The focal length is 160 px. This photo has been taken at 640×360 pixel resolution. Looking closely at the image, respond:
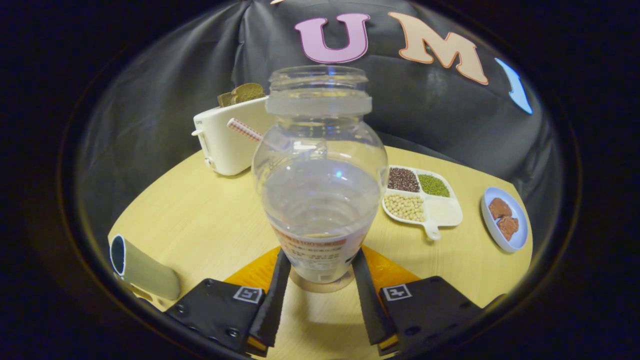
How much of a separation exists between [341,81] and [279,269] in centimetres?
12.8

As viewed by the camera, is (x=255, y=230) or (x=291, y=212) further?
(x=255, y=230)

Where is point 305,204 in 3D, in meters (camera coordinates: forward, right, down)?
(0.060, -0.007, 0.008)

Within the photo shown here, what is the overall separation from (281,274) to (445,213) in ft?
0.779

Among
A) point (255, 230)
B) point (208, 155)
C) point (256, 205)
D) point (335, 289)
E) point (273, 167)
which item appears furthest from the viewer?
point (208, 155)

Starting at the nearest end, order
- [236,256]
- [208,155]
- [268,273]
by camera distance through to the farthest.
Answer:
[268,273], [236,256], [208,155]

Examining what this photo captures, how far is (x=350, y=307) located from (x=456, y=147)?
0.607 metres

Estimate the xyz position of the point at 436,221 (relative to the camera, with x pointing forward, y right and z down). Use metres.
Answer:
(0.186, 0.159, 0.057)

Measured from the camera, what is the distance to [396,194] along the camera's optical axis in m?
0.232

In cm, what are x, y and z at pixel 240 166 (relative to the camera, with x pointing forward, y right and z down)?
(32.5, -18.1, -5.1)

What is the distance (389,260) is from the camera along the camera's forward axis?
0.358 ft

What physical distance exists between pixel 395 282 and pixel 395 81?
585 millimetres

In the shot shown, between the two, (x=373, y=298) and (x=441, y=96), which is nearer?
(x=373, y=298)

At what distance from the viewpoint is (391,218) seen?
21.6cm

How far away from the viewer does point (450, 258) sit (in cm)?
14.8

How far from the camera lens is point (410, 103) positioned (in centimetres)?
41.7

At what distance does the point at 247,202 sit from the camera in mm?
261

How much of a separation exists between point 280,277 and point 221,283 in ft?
0.135

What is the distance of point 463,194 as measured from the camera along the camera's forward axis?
242 mm

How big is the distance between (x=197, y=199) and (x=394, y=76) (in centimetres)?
67.3

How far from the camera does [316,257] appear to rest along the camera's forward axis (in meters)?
0.081

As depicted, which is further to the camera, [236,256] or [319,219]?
[236,256]

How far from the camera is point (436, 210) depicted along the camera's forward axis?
0.202m
